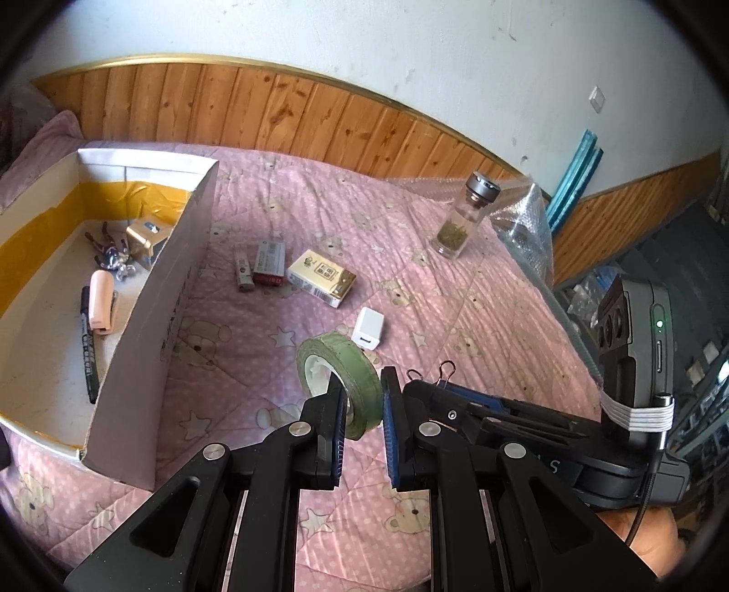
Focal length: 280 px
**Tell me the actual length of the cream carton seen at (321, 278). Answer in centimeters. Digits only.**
8

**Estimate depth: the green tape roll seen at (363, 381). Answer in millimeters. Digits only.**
103

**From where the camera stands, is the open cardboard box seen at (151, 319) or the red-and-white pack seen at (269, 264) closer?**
open cardboard box

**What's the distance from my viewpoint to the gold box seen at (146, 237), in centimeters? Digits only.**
24

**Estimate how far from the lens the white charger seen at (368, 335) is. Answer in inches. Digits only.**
12

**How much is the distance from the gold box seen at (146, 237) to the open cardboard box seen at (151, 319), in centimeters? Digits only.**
16

